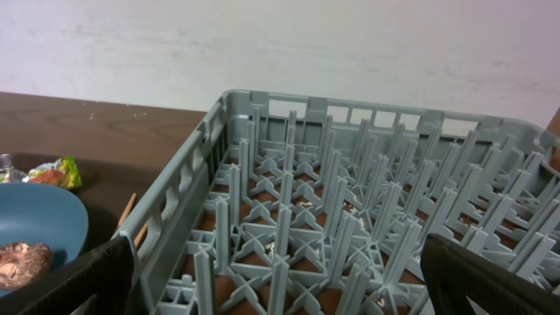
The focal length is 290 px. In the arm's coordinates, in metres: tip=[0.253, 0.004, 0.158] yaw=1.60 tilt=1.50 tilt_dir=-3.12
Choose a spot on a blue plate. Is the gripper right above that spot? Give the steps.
Blue plate: at (44, 213)
Going straight down, the gripper lands: below the image
Gap right in the image ~ -0.232 m
Gap up in the image ~ 0.156 m
Image right, in the arm's axes = (cos(yaw), sin(yaw)) = (cos(1.60), sin(1.60)) = (-0.029, 1.000)
Image up, in the arm's axes = (-sin(yaw), cos(yaw)) = (-1.000, -0.029)
Move = gap right * image right + gap up * image up = -0.232 * (-0.029, 1.000) + 0.156 * (-1.000, -0.029) = (-0.149, -0.237) m
New position = tip + move = (0.253, 0.004) + (-0.149, -0.237) = (0.104, -0.233) m
Length of the move = sqrt((-0.149)**2 + (-0.237)**2) = 0.280 m
Lined up (within 0.02 m)? 0.280 >= 0.02, so no
